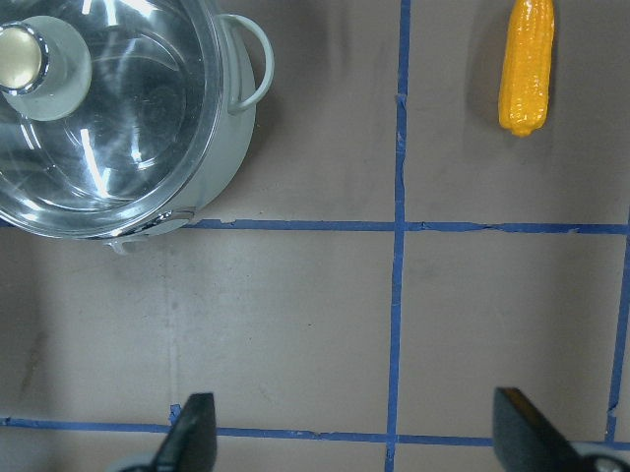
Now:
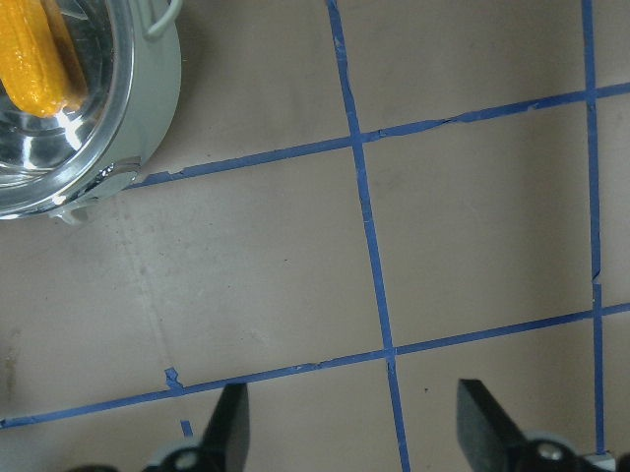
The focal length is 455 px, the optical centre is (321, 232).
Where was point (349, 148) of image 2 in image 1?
[392, 233]
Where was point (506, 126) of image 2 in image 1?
[545, 243]
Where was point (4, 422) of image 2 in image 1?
[9, 420]
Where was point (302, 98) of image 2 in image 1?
[357, 180]
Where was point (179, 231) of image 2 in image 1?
[217, 276]
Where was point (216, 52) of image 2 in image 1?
[288, 124]
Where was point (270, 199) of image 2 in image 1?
[307, 264]
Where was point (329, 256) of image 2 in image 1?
[351, 330]
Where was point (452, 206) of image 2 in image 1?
[479, 308]
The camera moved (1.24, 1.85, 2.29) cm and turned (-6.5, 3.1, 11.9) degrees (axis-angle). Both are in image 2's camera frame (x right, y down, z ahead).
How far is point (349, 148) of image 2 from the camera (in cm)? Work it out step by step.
Same point in image 1: (392, 233)
Lens distortion: small
With the camera's turn undone = (392, 233) rotated by (6.5, -3.1, -11.9) degrees = (361, 170)
Disparity in y = 170 - 148 = 22 px
Pixels from centre = 170 - 232 = -62 px
Depth = (focal length * move down - pixels from centre * move ahead) / disparity = (455 * 1.85 - (-62) * 2.29) / 22 = (841.75 - (-141.98)) / 22 = 983.73 / 22 = 44.7 cm
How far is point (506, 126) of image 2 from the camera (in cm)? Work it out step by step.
Same point in image 1: (545, 243)
Lens distortion: small
With the camera's turn undone = (545, 243) rotated by (6.5, -3.1, -11.9) degrees = (509, 149)
Disparity in y = 149 - 126 = 23 px
Pixels from centre = 149 - 232 = -83 px
Depth = (focal length * move down - pixels from centre * move ahead) / disparity = (455 * 1.85 - (-83) * 2.29) / 23 = (841.75 - (-190.07)) / 23 = 1031.82 / 23 = 44.9 cm
